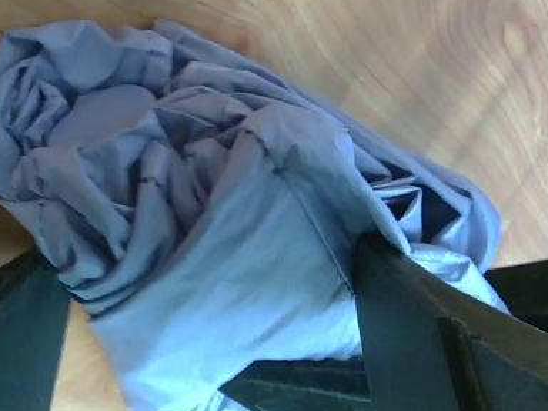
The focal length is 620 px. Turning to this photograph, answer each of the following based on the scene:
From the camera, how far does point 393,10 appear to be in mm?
201

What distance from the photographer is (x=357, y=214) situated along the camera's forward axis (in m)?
0.134

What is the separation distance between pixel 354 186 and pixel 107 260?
2.04 inches

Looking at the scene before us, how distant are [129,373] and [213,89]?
6.6cm

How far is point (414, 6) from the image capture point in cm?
20.9

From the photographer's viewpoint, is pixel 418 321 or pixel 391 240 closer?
pixel 418 321

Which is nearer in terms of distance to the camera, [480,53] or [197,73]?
[197,73]

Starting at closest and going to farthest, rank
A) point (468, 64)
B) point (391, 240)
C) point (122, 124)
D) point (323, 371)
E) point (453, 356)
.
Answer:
point (453, 356), point (122, 124), point (391, 240), point (323, 371), point (468, 64)

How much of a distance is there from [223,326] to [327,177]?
0.136 ft

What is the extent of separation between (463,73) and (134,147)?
18.6 cm

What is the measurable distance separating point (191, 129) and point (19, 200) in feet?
0.121

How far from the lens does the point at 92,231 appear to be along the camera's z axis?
0.119 m

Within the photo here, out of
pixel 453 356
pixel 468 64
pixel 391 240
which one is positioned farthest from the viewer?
pixel 468 64

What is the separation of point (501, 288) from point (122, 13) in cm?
13.3

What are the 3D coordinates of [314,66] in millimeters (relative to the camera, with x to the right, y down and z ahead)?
(12, -42, 186)

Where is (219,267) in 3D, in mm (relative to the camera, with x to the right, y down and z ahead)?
(-11, 13, 127)

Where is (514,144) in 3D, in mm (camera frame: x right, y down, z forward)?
(136, -35, 362)

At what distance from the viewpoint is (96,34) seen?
119 millimetres

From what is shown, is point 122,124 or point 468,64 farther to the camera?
point 468,64

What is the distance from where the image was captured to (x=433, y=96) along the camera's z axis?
0.835 ft

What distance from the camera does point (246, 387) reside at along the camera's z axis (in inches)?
6.51

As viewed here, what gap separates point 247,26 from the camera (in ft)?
0.509

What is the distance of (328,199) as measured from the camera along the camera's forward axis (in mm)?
130
